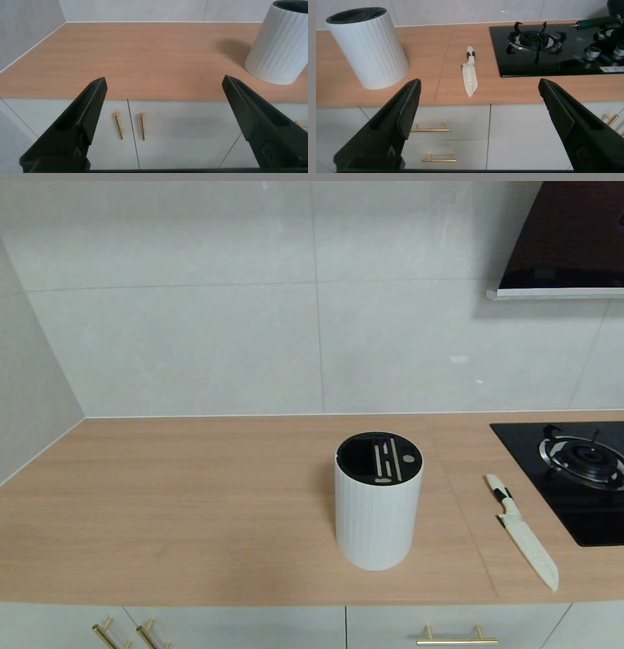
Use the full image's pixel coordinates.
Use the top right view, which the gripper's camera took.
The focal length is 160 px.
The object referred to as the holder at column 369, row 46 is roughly 23.2 cm long.
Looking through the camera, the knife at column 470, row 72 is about 49.5 cm away.
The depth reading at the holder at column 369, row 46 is 38.8 cm.
